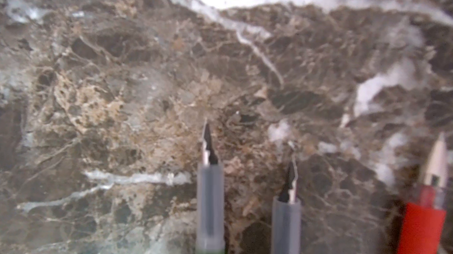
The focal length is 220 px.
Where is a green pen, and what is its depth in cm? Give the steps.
Location: (211, 243)
Opposite edges: (196, 235), (223, 235)
Size in pixels = 223 − 196 = 27 px
Actual size ≈ 1.0 cm
Distance from the camera = focal length × actual size / size in pixels = 220 × 1.0 / 27 = 8.1 cm
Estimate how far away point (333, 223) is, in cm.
9.2
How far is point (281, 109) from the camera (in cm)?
8.9
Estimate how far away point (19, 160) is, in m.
0.10
